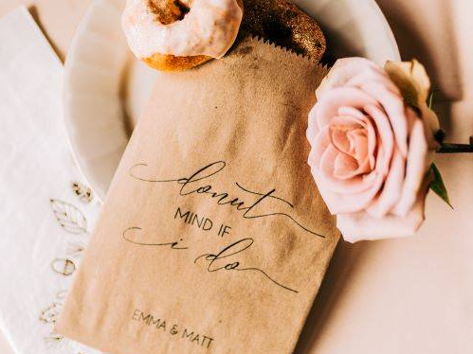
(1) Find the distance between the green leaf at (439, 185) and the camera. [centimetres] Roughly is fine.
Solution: 36 cm
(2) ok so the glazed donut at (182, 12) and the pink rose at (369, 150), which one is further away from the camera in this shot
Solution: the glazed donut
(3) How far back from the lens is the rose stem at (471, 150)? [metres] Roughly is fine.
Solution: 0.42 m
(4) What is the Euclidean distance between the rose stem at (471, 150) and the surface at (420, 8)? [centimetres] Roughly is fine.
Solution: 10 cm
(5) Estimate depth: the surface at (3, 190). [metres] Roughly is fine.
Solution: 0.48 m
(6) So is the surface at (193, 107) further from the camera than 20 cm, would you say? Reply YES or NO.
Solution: YES
